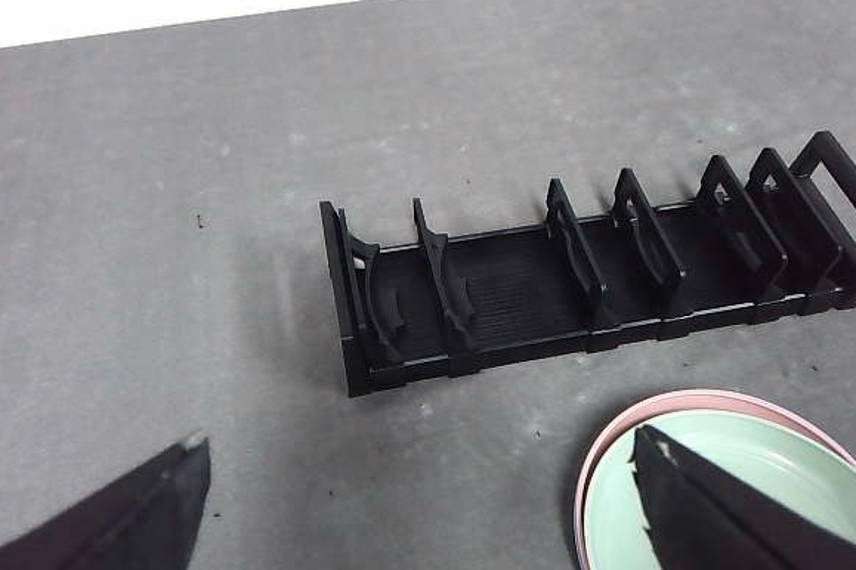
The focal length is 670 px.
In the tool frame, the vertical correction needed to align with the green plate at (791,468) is 20 centimetres down.
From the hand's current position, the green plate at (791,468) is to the right.
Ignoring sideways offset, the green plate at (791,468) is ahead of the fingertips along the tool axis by 27 centimetres.
